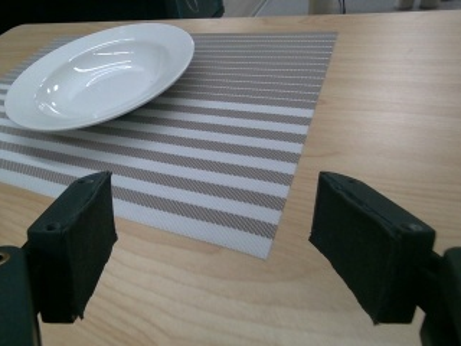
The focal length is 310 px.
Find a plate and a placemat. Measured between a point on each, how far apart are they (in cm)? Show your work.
Plate: pixel (108, 71), depth ≈ 38.9 cm
Placemat: pixel (200, 153), depth ≈ 26.6 cm
Difference in the image plane ≈ 15.5 cm
Depth difference = 38.9 - 26.6 = 12.3 cm
Total distance = √(difference in the image plane² + depth difference²) = √(15.5² + 12.3²) = 19.8 cm
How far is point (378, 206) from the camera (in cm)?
7.4
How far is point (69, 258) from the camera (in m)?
0.068
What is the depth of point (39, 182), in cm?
28.6
